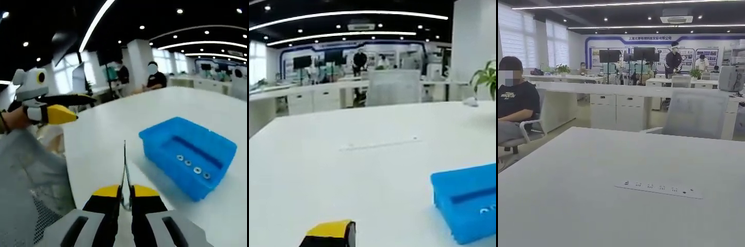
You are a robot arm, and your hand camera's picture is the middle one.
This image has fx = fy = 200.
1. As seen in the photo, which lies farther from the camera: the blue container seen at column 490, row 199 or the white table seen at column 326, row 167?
white table
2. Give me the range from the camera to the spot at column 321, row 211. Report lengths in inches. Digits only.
12.6
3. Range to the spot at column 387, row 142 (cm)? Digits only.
60.4
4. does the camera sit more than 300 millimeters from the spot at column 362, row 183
yes
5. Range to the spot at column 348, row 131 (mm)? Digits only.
737
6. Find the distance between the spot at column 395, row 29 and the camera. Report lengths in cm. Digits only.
486.0
